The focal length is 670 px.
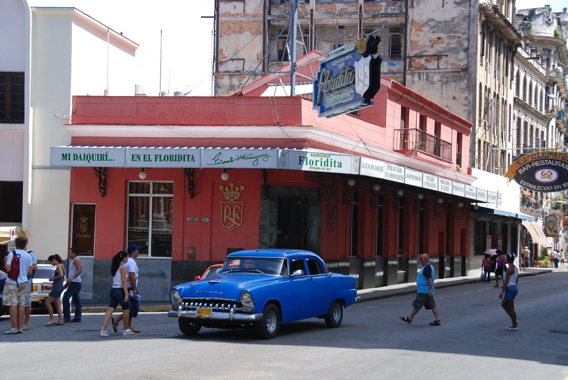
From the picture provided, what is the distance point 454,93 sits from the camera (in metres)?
41.3

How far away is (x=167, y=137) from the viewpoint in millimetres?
21077

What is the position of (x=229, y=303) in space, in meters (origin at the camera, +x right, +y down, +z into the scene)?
(-0.93, 1.94, 11.56)

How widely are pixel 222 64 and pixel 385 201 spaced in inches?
715

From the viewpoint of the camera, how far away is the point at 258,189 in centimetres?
2131

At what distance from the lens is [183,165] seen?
63.6ft

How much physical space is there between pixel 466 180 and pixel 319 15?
14.4 m

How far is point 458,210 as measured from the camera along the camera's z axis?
117 feet

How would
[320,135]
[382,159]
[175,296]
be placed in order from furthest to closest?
[382,159]
[320,135]
[175,296]

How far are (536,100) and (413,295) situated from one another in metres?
38.8

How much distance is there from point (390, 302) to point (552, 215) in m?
39.3

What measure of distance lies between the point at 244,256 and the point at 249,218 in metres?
8.13

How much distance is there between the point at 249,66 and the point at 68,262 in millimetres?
23540

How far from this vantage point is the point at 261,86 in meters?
28.2

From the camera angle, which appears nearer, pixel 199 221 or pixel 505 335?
pixel 505 335

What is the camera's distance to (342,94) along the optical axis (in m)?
19.3

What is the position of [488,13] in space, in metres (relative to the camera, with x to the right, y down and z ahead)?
(12.61, -10.92, 41.57)

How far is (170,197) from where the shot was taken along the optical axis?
21749 millimetres

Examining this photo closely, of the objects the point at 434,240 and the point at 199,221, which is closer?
the point at 199,221

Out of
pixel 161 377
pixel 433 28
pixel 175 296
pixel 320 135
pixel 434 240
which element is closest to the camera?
pixel 161 377

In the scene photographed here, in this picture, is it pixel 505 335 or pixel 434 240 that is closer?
pixel 505 335

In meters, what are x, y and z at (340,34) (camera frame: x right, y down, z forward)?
(3.54, -9.79, 42.25)

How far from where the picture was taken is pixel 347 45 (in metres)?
19.5
